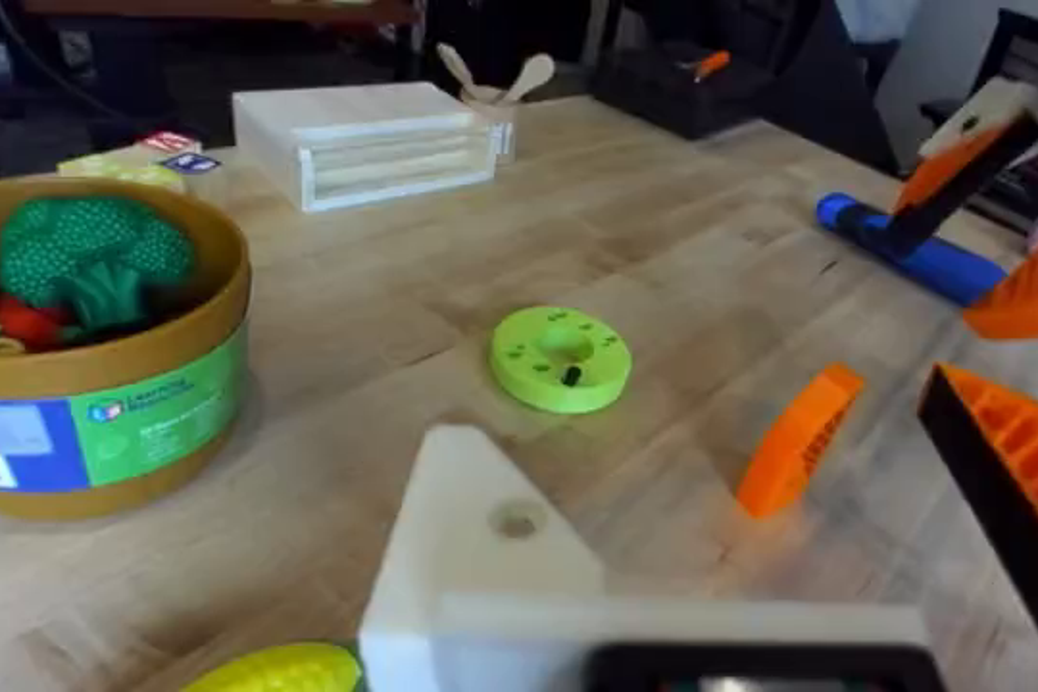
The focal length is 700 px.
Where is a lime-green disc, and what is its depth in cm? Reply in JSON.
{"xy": [558, 358], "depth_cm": 46.3}
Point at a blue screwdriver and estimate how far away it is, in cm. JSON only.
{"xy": [912, 247], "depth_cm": 40.5}
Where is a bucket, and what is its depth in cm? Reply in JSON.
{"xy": [110, 385], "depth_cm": 26.5}
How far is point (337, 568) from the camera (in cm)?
31.7
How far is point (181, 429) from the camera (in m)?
0.30
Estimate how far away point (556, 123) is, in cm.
84.1
